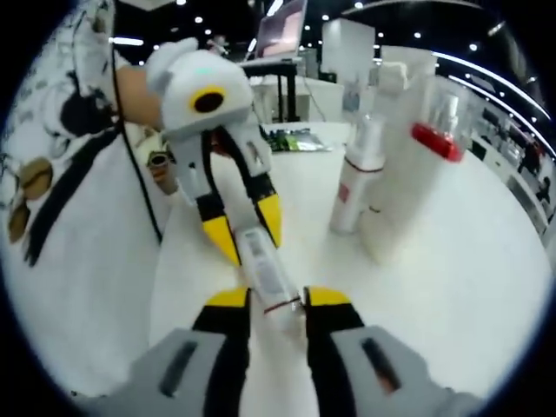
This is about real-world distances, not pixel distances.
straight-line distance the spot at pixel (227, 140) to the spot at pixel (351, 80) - 161.2 inches
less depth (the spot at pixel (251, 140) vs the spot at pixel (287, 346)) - the spot at pixel (287, 346)
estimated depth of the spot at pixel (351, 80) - 114.6 inches
